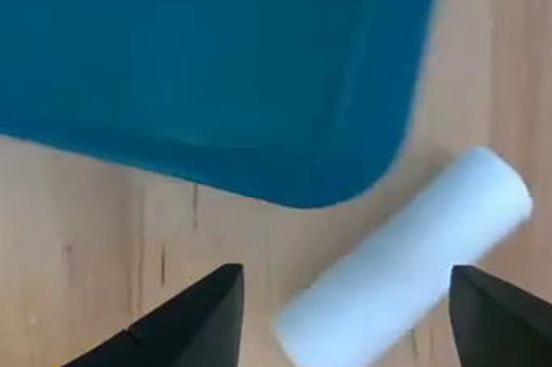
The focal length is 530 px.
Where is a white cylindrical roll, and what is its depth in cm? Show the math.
Pixel: (369, 298)
Edge pixels: (297, 365), (509, 165)
Apparent size = sqrt((509 - 297)^2 + (365 - 165)^2) = 291 px
Physical size ≈ 7.8 cm
Distance = focal length * physical size / apparent size = 530 * 7.8 / 291 = 14.2 cm
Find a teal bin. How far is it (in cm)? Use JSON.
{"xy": [178, 37], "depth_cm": 15.8}
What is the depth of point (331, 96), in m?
0.159
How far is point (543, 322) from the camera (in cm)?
7.8
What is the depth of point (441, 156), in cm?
16.1
